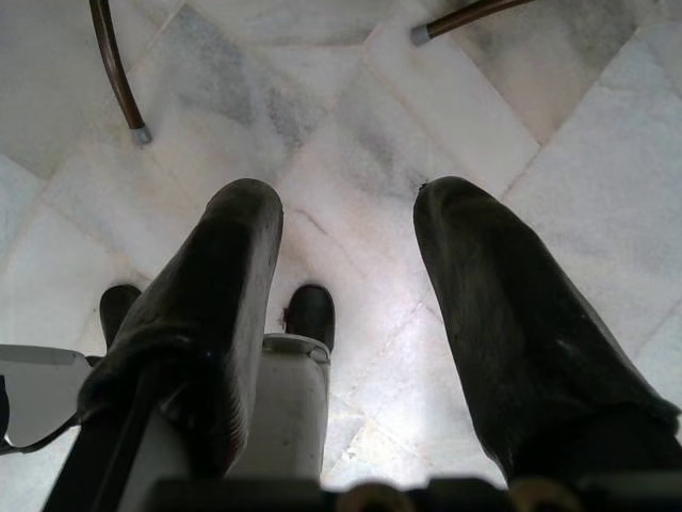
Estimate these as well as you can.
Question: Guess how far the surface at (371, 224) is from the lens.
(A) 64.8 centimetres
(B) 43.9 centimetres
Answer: (A) 64.8 centimetres

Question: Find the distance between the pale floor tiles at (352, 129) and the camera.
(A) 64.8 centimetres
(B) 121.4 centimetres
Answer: (A) 64.8 centimetres

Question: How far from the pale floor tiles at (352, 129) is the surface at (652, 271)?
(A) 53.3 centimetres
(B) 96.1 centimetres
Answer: (A) 53.3 centimetres

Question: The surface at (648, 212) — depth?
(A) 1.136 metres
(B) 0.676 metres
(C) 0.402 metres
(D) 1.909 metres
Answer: (B) 0.676 metres

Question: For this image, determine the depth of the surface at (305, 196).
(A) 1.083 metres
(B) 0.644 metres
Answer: (B) 0.644 metres

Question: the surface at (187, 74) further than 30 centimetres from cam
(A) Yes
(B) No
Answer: (A) Yes

